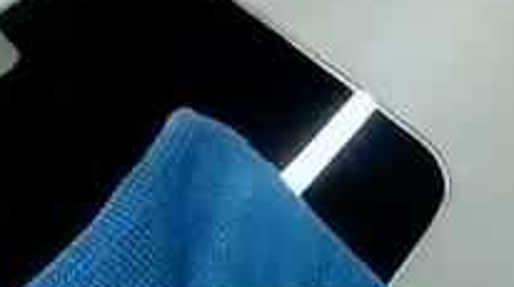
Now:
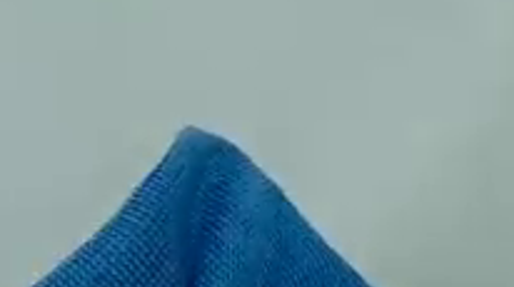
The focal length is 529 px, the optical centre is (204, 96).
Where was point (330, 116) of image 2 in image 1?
out of view
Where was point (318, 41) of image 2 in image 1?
out of view
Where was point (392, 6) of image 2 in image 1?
out of view
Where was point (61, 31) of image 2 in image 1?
out of view
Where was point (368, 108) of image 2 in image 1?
out of view
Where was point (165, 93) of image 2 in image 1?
out of view
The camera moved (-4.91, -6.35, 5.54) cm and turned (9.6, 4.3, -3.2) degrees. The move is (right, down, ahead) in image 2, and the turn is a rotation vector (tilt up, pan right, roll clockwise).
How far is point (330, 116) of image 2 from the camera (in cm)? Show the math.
Same point in image 1: out of view, so can't triangulate
Estimated depth: about 19.3 cm
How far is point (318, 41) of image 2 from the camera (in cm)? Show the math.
Same point in image 1: out of view, so can't triangulate
Estimated depth: about 22.0 cm
